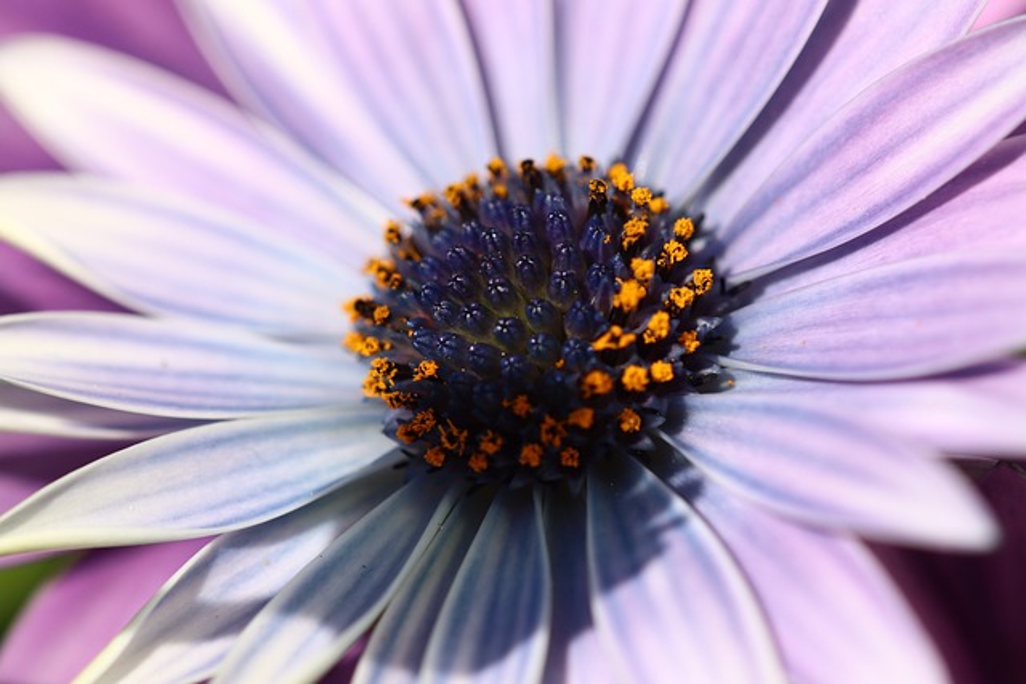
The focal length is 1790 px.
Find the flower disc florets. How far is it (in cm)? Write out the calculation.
Position in the image: (531, 321)
Edges: (367, 394), (694, 231)
Span in pixels = √((694 - 367)² + (394 - 231)²) = 365 px
Actual span ≈ 1.5 cm
Depth = focal length × actual span / span in pixels = 1790 × 1.5 / 365 = 7.4 cm
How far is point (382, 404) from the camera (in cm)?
7.8
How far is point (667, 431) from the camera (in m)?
0.070
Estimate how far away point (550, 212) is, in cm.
7.8
